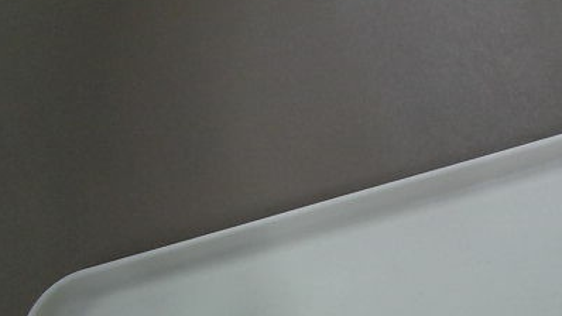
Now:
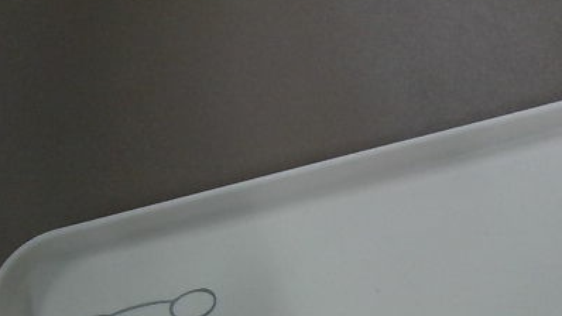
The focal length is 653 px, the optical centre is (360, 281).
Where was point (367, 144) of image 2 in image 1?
[374, 180]
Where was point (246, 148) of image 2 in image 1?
[260, 187]
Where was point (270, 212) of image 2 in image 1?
[284, 247]
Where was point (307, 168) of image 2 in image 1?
[317, 205]
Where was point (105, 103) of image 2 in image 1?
[126, 147]
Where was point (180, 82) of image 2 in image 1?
[196, 125]
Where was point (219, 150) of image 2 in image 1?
[234, 189]
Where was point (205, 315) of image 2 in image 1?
out of view
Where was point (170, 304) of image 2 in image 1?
out of view
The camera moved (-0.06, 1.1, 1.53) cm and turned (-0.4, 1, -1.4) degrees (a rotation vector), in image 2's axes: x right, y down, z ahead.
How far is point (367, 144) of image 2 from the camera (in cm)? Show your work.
Same point in image 1: (374, 180)
Lens distortion: small
Without the rotation = (374, 180) rotated by (0.4, -1, 1.4) degrees = (365, 176)
Disparity in y = 176 - 144 = 32 px
Pixels from centre = 176 - 281 = -105 px
Depth = (focal length * move down - pixels from centre * move ahead) / disparity = (653 * 1.1 - (-105) * 1.53) / 32 = (718.3 - (-160.65)) / 32 = 878.95 / 32 = 27.5 cm
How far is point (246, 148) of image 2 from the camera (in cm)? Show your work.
Same point in image 1: (260, 187)
Lens distortion: small
Without the rotation = (260, 187) rotated by (0.4, -1, 1.4) degrees = (251, 180)
Disparity in y = 180 - 148 = 32 px
Pixels from centre = 180 - 281 = -101 px
Depth = (focal length * move down - pixels from centre * move ahead) / disparity = (653 * 1.1 - (-101) * 1.53) / 32 = (718.3 - (-154.53)) / 32 = 872.83 / 32 = 27.3 cm
